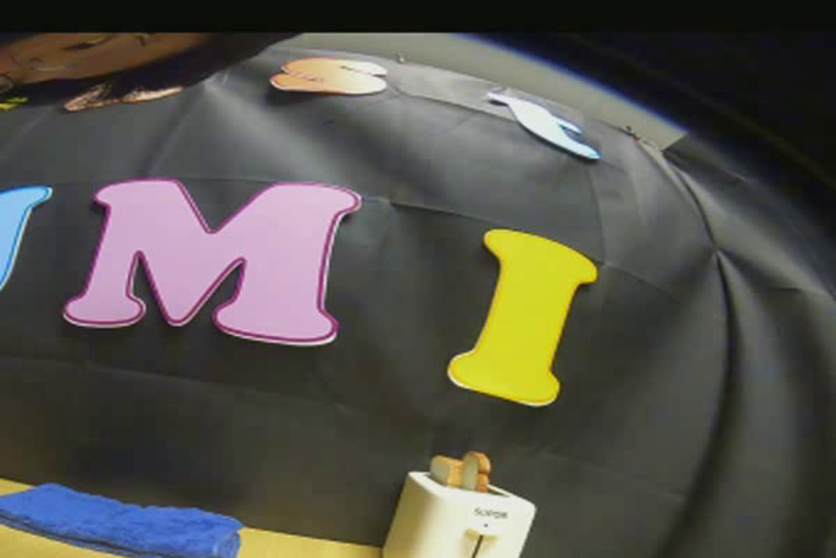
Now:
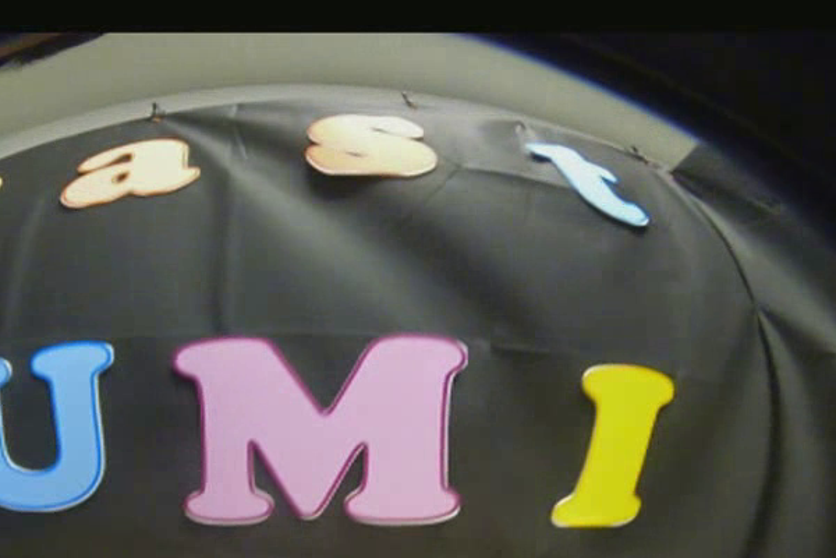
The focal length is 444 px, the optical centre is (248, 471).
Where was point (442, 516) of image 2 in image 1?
[315, 341]
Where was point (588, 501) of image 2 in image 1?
[492, 364]
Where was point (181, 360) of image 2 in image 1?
[102, 194]
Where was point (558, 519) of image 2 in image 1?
[455, 376]
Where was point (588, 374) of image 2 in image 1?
[492, 234]
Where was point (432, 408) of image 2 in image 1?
[317, 237]
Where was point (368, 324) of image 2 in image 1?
[274, 175]
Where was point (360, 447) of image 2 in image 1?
[238, 261]
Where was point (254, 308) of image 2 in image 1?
[177, 163]
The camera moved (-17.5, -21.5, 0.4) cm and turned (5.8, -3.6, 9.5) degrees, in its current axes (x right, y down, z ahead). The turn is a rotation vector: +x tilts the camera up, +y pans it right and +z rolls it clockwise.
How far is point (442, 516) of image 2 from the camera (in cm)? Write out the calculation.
In image 1: (315, 341)
Lens distortion: too large to triangulate
Estimated depth ≈ 56.5 cm
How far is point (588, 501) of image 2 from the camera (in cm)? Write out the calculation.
In image 1: (492, 364)
Lens distortion: too large to triangulate
Estimated depth ≈ 50.9 cm
